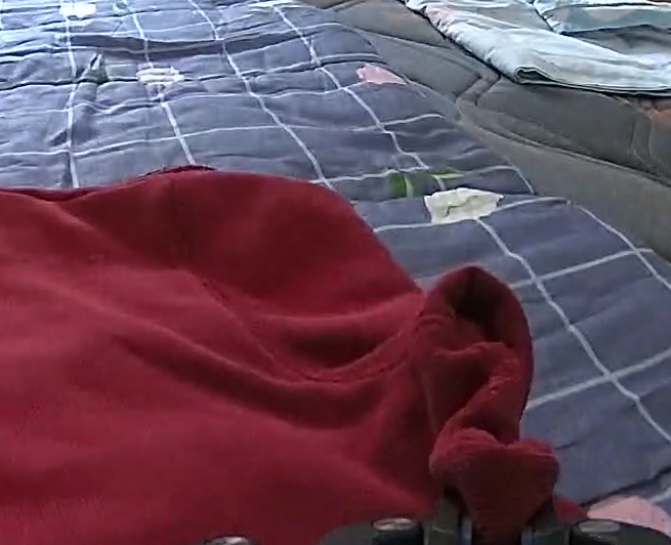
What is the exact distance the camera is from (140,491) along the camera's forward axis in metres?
0.177

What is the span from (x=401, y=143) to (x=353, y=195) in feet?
0.276

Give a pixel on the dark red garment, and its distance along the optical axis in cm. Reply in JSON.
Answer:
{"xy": [99, 358], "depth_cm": 21.1}

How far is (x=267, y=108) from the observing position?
52.6 centimetres

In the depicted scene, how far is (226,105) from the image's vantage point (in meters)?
0.513

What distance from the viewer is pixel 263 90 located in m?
0.561

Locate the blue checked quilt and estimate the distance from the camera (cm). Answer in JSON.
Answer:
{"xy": [244, 80], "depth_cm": 57.7}

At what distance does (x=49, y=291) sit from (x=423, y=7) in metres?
0.875

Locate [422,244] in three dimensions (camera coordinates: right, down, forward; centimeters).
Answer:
(4.4, -1.4, 38.3)

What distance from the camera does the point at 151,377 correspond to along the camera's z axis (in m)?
0.209

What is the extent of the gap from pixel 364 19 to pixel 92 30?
0.416 m

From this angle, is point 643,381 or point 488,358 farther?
point 643,381

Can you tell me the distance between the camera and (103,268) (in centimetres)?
26.3

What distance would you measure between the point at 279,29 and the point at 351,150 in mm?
256

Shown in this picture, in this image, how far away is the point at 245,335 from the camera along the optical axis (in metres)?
0.233

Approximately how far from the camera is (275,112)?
0.526m

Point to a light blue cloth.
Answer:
(572, 31)

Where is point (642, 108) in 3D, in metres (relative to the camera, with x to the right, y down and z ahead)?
(0.350, -0.196, 0.820)

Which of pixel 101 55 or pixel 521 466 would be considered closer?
pixel 521 466

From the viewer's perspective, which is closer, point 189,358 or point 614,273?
point 189,358
